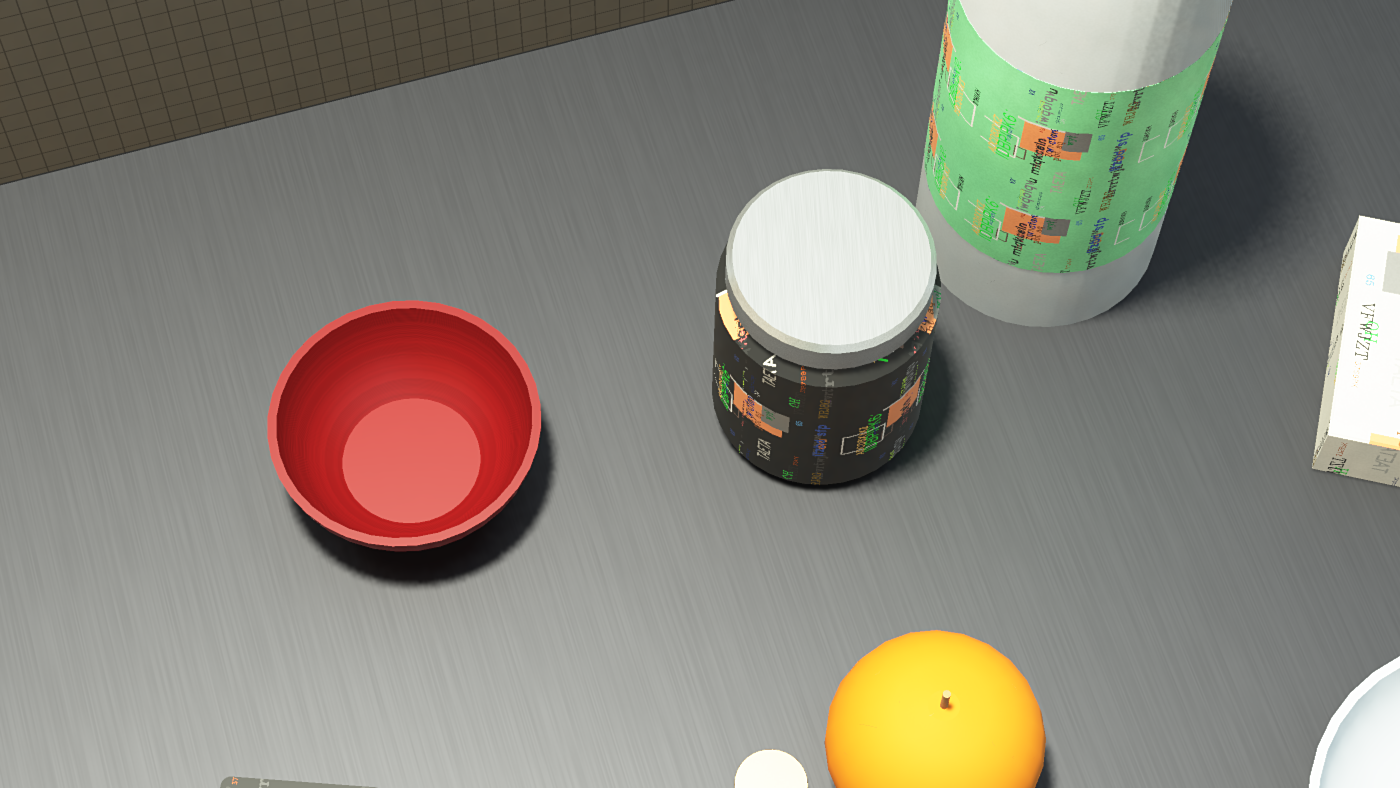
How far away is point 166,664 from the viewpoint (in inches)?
37.87

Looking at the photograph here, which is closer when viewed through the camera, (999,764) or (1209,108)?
(999,764)

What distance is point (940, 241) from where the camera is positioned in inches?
39.84

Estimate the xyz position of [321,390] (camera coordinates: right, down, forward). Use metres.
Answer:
(-0.131, -0.001, 0.989)

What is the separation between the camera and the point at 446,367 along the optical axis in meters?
0.999

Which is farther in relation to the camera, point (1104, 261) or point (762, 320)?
point (1104, 261)

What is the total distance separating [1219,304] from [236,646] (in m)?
0.368

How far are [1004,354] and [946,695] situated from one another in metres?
0.177

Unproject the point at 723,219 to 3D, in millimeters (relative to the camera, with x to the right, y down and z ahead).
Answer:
(9, -64, 1042)

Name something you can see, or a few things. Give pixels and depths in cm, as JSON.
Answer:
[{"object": "bowl", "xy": [404, 425], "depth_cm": 99.8}]

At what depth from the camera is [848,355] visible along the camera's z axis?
35.77 inches

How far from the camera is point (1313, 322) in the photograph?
1.026 metres

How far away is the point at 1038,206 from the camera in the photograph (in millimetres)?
950

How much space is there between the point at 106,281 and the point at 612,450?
0.194m

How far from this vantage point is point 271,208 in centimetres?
104.1

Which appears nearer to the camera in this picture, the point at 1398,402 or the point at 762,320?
the point at 762,320

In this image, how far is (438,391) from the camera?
3.287 feet

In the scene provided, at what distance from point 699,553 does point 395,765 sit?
0.127m
